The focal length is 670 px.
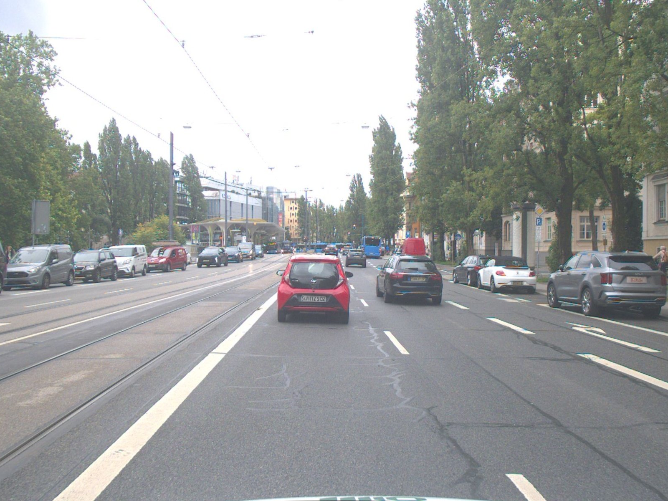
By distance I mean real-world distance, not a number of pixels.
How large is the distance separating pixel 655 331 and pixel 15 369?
40.1 ft

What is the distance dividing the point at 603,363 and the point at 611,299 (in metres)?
8.22

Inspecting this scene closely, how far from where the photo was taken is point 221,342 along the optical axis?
11301 mm

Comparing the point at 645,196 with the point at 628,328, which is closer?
the point at 628,328

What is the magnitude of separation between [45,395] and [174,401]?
4.50ft

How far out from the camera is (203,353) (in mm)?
9960

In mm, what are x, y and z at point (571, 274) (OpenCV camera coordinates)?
(6916, 676, 19606)

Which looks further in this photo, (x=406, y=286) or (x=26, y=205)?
(x=26, y=205)

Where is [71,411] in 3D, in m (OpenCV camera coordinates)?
(-2.39, 1.40, 6.16)

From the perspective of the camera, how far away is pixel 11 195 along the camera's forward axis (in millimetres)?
55894

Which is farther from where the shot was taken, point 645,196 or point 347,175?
point 347,175

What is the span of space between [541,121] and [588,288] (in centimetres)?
1905

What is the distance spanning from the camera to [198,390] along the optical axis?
7354 millimetres

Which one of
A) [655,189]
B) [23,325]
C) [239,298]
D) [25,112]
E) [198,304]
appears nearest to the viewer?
[23,325]

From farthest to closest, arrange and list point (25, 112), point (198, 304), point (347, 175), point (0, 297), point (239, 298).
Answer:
point (347, 175) → point (25, 112) → point (0, 297) → point (239, 298) → point (198, 304)

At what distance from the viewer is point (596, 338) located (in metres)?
12.9

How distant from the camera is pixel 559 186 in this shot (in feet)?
123

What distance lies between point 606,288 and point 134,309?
39.5ft

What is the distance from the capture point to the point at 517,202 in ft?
120

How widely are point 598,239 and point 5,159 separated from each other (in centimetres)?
4910

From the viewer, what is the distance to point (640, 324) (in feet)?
51.9

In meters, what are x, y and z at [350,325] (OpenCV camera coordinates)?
(0.35, 1.54, 14.46)

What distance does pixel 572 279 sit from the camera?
19.4m
